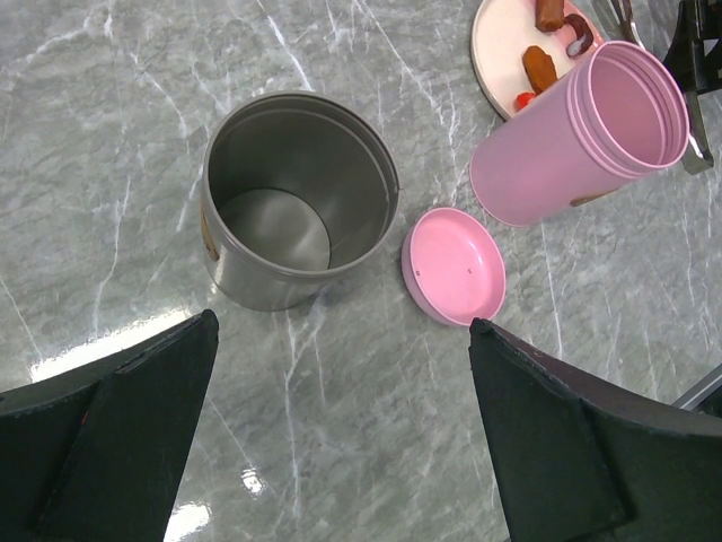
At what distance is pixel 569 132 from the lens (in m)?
0.339

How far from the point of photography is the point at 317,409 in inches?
14.36

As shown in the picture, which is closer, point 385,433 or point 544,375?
point 544,375

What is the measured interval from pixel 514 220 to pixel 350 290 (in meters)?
0.193

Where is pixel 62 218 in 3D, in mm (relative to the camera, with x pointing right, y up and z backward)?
(-224, 42, -329)

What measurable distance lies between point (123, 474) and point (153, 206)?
0.301m

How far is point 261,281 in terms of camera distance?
0.259 meters

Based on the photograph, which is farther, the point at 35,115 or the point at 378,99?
the point at 378,99

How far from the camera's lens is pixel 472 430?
1.336ft

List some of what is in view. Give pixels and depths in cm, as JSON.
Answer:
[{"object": "open grey canister", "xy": [299, 202], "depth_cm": 38.9}]

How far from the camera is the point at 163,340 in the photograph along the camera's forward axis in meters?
0.116

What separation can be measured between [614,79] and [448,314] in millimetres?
246

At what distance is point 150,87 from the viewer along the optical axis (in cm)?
36.9

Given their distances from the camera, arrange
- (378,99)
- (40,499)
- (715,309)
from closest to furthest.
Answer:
(40,499), (378,99), (715,309)

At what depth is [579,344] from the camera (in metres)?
0.467

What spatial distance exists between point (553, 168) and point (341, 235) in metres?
0.187

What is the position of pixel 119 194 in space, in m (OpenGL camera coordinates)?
(-0.189, 0.062, -0.345)

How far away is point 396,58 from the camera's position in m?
0.459
